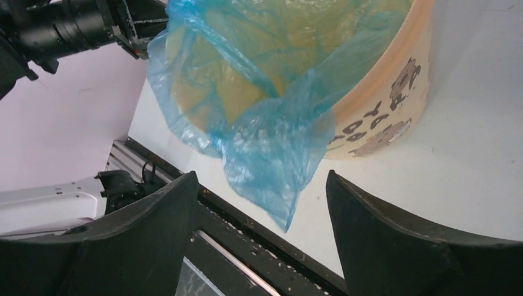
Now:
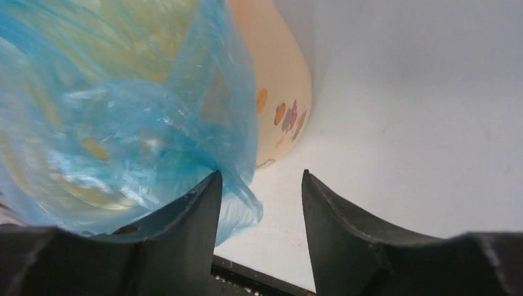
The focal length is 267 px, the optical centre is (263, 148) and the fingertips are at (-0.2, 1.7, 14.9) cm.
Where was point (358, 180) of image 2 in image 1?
[465, 204]
